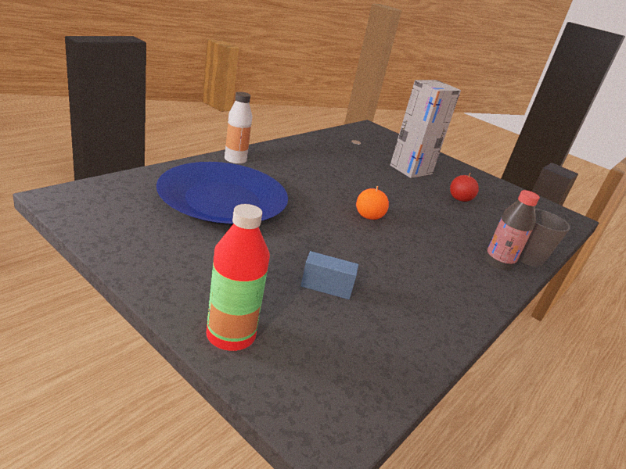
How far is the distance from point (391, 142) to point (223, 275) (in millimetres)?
908

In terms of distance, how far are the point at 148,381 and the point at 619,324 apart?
7.070 ft

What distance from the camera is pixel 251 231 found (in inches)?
20.76

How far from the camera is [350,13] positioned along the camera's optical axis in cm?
412.1

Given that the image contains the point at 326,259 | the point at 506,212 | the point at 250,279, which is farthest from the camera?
the point at 506,212

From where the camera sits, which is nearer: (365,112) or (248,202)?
(248,202)

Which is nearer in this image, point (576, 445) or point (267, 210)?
point (267, 210)

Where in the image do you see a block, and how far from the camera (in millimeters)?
[329, 275], 703 millimeters

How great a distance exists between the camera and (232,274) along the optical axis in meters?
0.533

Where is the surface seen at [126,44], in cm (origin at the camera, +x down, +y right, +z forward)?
(-88.4, -86.9, 230.6)

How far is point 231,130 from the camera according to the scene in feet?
3.307

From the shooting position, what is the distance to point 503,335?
2141 millimetres

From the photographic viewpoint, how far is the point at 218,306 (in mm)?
562

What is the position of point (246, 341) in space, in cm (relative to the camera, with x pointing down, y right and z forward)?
(12.8, -7.9, 59.3)

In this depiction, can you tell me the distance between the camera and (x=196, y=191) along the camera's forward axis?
2.947ft

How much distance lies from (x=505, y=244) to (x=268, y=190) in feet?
1.423

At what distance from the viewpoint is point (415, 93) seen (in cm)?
109.4

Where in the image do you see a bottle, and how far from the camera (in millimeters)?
(239, 129), 1002 millimeters

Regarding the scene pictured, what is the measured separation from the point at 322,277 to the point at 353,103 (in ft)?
8.866
